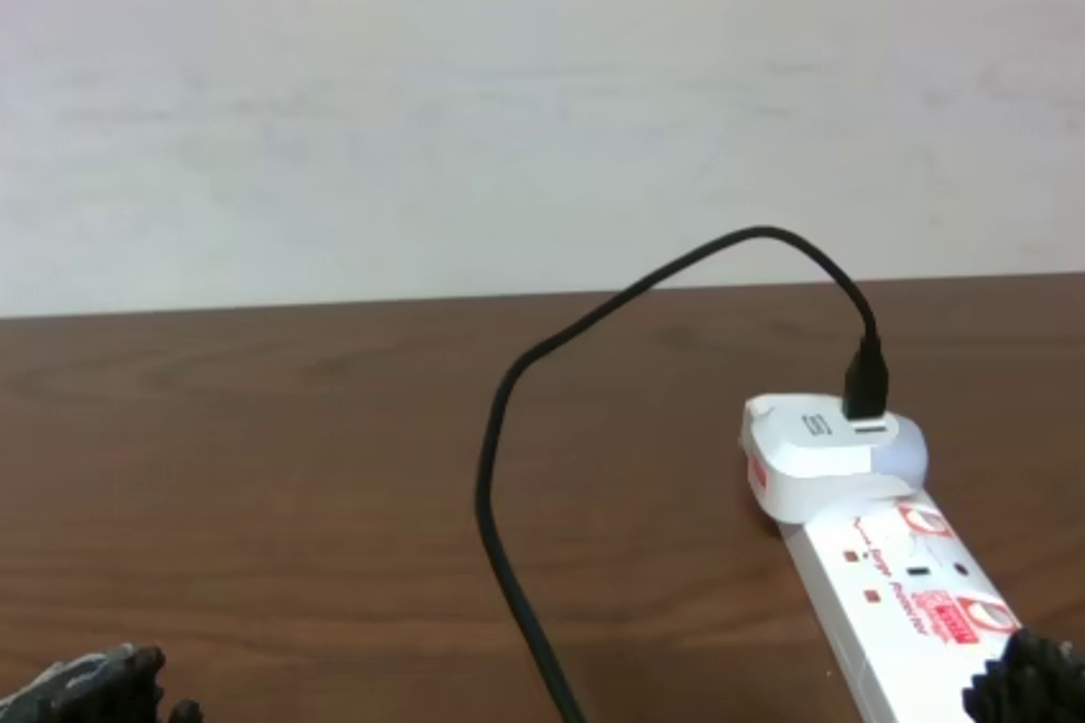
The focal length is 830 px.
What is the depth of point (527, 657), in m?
0.319
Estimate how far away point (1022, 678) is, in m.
0.090
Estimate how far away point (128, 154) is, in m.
0.564
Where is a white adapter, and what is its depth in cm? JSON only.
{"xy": [915, 616], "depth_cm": 29.6}
